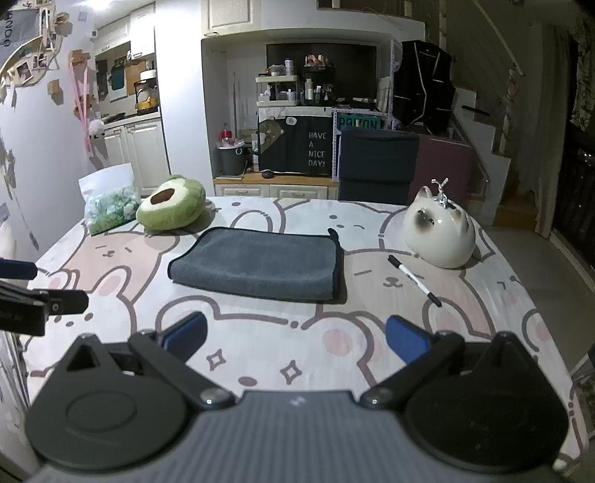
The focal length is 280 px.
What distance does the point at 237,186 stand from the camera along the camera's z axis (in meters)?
2.261

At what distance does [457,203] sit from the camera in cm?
187.1

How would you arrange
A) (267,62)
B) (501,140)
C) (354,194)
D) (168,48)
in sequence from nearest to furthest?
1. (354,194)
2. (168,48)
3. (501,140)
4. (267,62)

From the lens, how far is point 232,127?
7.753 feet

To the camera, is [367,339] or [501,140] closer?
[367,339]

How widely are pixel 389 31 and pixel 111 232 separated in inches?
80.23

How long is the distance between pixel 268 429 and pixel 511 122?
269.0 cm

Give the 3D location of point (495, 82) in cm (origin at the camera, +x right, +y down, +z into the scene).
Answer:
(156.4, -134.2, 143.9)

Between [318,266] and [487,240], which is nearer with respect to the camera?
[318,266]

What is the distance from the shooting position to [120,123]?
2011 mm

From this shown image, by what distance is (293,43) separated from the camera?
1876 millimetres

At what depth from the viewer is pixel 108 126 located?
2021mm

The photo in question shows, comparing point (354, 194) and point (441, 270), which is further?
point (354, 194)

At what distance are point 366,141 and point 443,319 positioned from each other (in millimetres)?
991

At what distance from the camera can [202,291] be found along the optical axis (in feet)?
1.464

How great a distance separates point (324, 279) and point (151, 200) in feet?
1.460

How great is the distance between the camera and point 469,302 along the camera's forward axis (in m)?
0.408

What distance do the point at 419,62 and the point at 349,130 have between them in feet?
3.453

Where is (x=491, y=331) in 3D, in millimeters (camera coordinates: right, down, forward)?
(313, 128, 352)

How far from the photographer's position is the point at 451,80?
153.3 cm

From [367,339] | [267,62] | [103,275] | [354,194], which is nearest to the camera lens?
[367,339]

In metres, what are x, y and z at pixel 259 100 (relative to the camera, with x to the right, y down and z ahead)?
(-0.302, -1.200, 1.937)

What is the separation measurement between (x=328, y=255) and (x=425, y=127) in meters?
1.787
